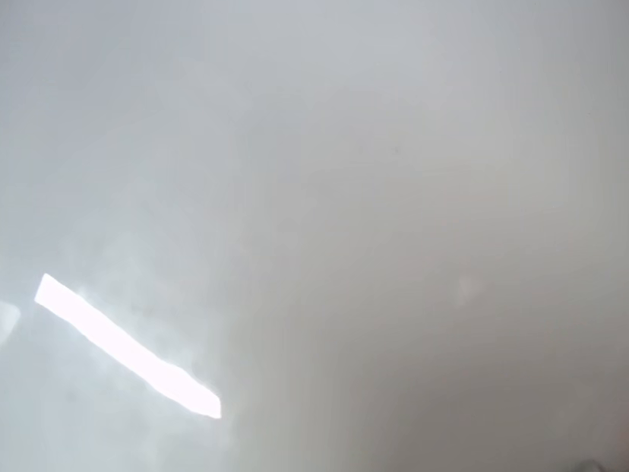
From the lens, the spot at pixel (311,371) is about 8 cm away.
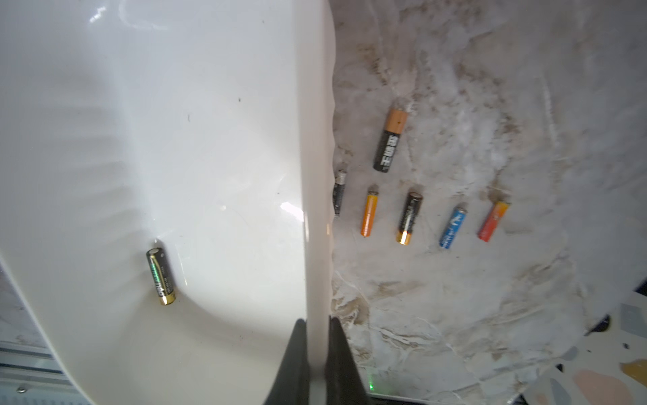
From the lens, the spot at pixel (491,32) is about 17 cm away.
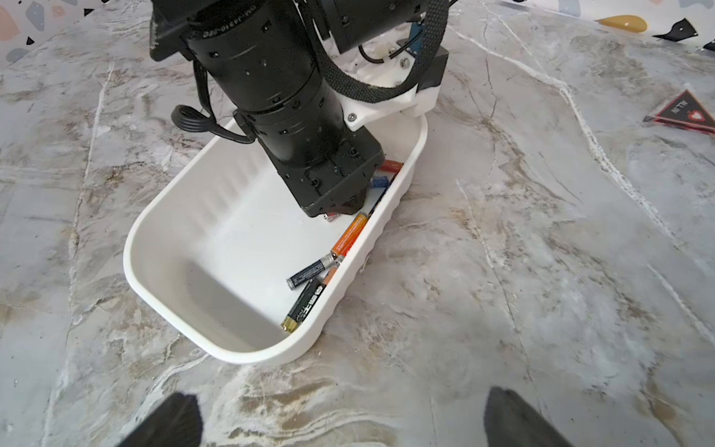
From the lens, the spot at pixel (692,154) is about 35 cm away.
